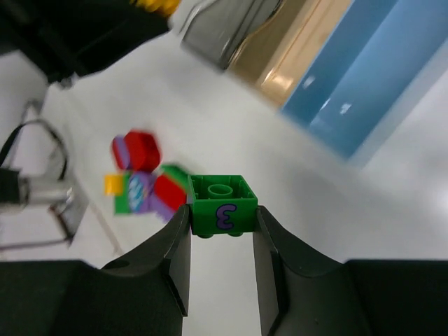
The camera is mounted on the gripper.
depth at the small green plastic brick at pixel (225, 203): 5 in.
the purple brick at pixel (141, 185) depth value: 16 in.
